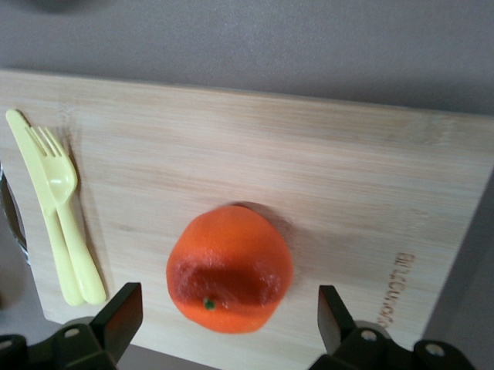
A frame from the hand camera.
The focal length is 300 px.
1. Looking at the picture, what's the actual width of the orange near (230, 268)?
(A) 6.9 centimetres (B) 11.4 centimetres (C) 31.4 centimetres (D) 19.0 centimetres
A
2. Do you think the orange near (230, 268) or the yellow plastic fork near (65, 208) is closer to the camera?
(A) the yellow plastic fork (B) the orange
B
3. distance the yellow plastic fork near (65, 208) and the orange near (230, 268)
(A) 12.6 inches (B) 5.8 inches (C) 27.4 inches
B
